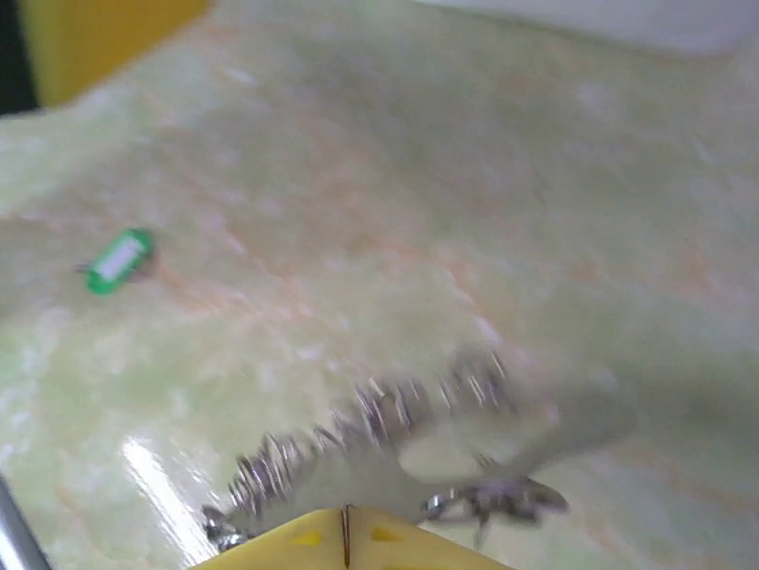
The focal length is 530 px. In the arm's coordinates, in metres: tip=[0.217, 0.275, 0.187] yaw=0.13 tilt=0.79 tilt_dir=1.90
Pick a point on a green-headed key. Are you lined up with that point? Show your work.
Green-headed key: pixel (117, 259)
Going straight down, the gripper lands at: (416, 518)
Gap right in the picture ≈ -0.171 m
Gap up in the picture ≈ 0.153 m
Picture right, in the arm's axes = (cos(yaw), sin(yaw)) = (cos(0.13), sin(0.13)) = (0.992, 0.130)
Picture up, in the arm's axes = (-sin(yaw), cos(yaw)) = (-0.130, 0.992)
Move = gap right × picture right + gap up × picture up = -0.171 × (0.992, 0.130) + 0.153 × (-0.130, 0.992) = (-0.190, 0.130) m
New position = tip + move = (0.217, 0.275) + (-0.190, 0.130) = (0.027, 0.405) m
Distance to move = √((-0.190)² + 0.130²) = 0.230 m
Lined up (within 0.02 m)? 0.230 ≥ 0.02, so no
